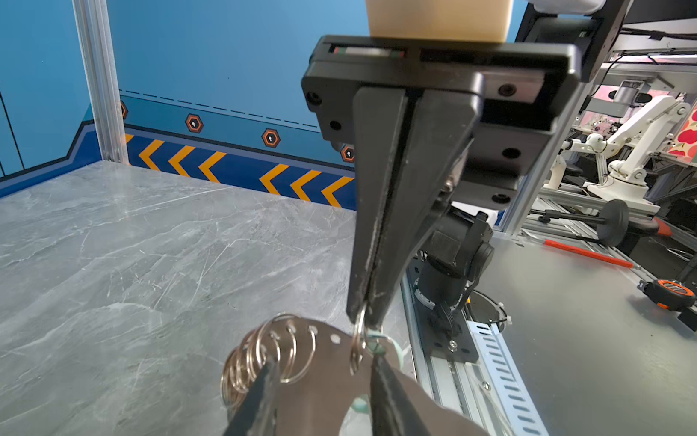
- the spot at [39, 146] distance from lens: 21.1in
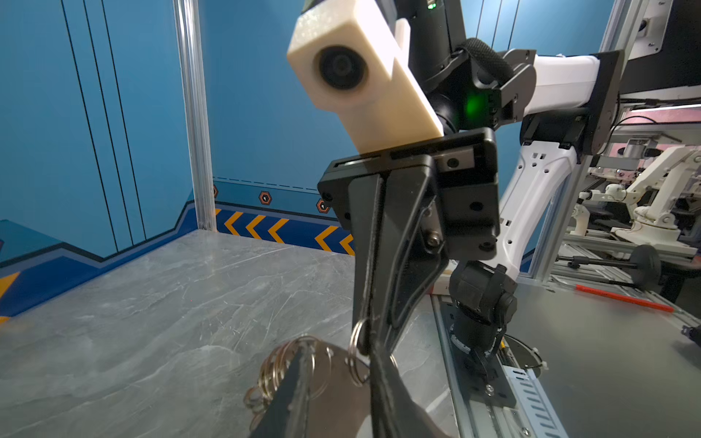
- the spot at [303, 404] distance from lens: 2.6in
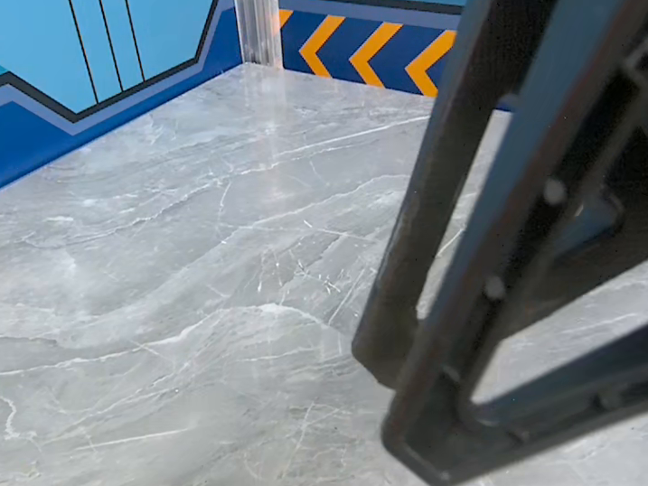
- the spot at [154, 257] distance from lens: 18.9in
